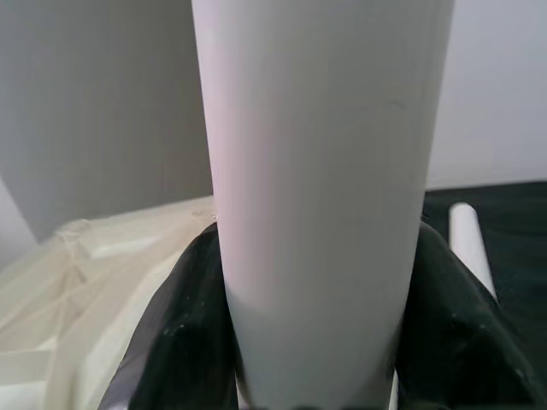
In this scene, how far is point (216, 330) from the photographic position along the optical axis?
0.193 ft

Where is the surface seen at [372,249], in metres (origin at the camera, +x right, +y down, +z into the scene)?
(0.016, 0.008, 0.056)

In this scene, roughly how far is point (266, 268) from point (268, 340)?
0.014 meters

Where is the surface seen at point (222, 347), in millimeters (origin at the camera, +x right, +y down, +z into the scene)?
(-9, 26, 61)

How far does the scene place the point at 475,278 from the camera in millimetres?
61

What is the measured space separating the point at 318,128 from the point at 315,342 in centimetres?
3.6

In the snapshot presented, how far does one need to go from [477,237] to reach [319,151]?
0.353m

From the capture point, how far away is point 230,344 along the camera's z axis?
65mm

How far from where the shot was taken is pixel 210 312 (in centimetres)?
5.8

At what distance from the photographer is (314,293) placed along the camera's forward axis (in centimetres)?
5.6

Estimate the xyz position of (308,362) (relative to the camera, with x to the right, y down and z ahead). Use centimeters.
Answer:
(0.6, 2.9, 6.1)

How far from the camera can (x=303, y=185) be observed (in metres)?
0.053

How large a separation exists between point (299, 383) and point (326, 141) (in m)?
0.044

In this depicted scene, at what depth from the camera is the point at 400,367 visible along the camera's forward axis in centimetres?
6.3

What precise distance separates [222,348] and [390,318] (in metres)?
0.030

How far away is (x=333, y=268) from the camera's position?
55mm

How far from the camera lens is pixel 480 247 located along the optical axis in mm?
327
